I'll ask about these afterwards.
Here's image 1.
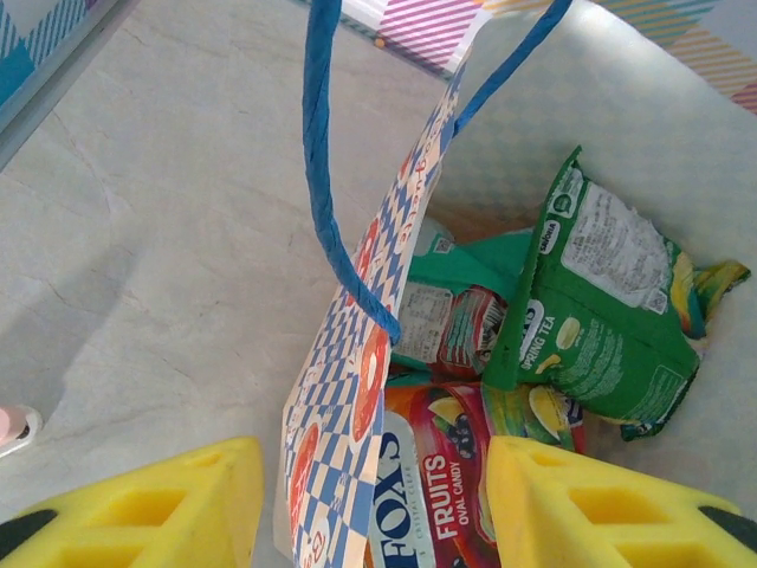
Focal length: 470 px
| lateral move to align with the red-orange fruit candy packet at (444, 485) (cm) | 4 right |
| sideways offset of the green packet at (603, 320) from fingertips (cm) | 13 right |
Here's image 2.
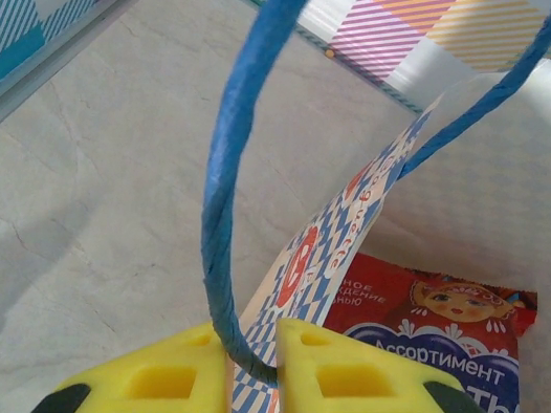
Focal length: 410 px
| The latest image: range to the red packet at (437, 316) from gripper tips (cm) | 23 |
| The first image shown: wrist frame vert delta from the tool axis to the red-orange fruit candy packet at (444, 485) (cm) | 14 down |
